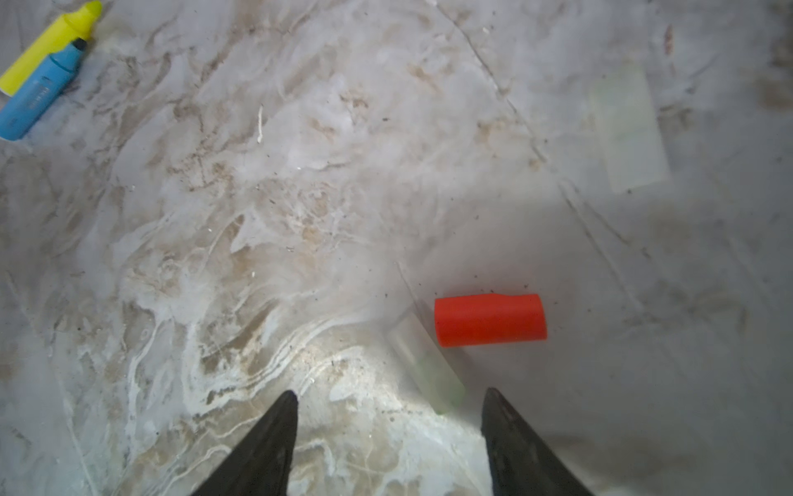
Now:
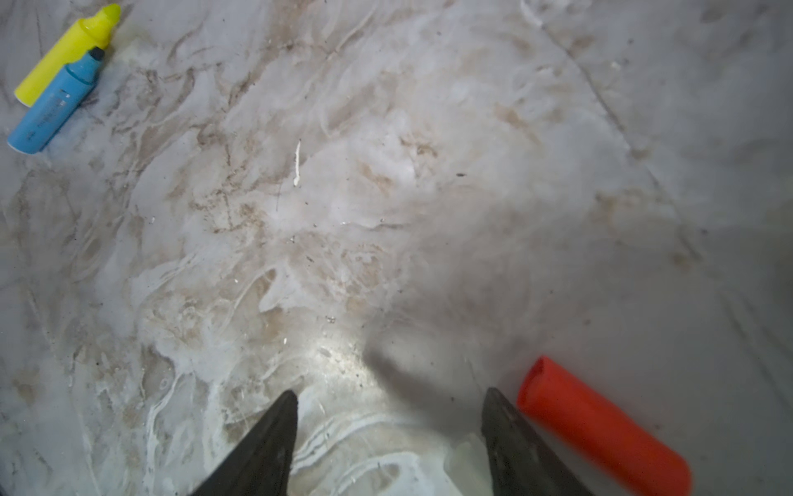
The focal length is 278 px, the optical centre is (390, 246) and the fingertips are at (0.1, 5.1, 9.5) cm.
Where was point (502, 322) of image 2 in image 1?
[419, 228]
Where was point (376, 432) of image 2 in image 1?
[329, 335]
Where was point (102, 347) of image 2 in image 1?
[83, 312]
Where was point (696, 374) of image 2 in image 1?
[547, 242]
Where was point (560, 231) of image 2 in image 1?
[456, 153]
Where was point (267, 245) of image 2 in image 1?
[236, 195]
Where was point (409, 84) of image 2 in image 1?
[345, 54]
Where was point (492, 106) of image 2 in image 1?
[406, 65]
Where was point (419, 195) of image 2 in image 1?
[356, 138]
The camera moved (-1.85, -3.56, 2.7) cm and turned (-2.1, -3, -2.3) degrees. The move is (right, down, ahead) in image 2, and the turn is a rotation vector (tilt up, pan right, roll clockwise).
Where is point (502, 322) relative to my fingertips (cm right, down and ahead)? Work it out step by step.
Match in image 1: (419, 228)
Lens distortion: small
With the camera's turn undone = (419, 228) rotated by (2.1, 3, 2.3) degrees = (435, 219)
Shift in y = 219 − 322 = -103 px
Pixels from centre = 219 − 246 = -27 px
Depth = (focal length × move down − pixels from centre × move ahead) ÷ shift = (278 × (-3.56) − (-27) × 2.7) ÷ (-103) = (-989.68 − (-72.9)) ÷ (-103) = -916.78 ÷ (-103) = 8.9 cm
Right of the camera = (x − centre x) × depth ÷ focal length = (502 − 390) × 8.9 ÷ 278 = 3.6 cm
Down from the camera = (y − centre y) × depth ÷ focal length = (322 − 246) × 8.9 ÷ 278 = 2.4 cm
Offset = (right, down, depth) − fingertips = (3.6, 2.4, 8.9) − (0.1, 5.1, 9.5) = (3.5, -2.7, -0.6) cm
Is that point where the fingertips would close? no
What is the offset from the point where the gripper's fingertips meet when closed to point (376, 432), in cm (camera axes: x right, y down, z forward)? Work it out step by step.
Match in image 1: (329, 335)
Lens distortion: small
With the camera's turn undone = (329, 335) rotated by (2.1, 3, 2.3) degrees = (341, 321)
Shift in y = 321 − 432 = -111 px
Pixels from centre = 321 − 246 = 75 px
Depth = (focal length × move down − pixels from centre × move ahead) ÷ shift = (278 × (-3.56) − 75 × 2.7) ÷ (-111) = (-989.68 − 202.5) ÷ (-111) = -1192.18 ÷ (-111) = 10.7 cm
Right of the camera ≈ -0.6 cm
Down from the camera ≈ 6.7 cm
Offset = (right, down, depth) − fingertips = (-0.6, 6.7, 10.7) − (0.1, 5.1, 9.5) = (-0.7, 1.6, 1.2) cm
Is that point where the fingertips would close? no
